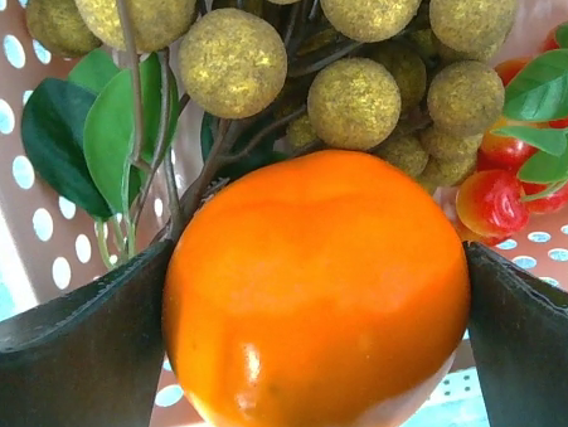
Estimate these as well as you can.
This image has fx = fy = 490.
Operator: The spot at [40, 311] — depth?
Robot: 3.8 inches
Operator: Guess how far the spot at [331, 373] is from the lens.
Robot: 4.0 inches
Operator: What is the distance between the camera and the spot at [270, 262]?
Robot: 4.2 inches
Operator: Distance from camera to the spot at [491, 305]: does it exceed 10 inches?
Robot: No
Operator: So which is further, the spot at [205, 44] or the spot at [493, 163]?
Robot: The spot at [493, 163]
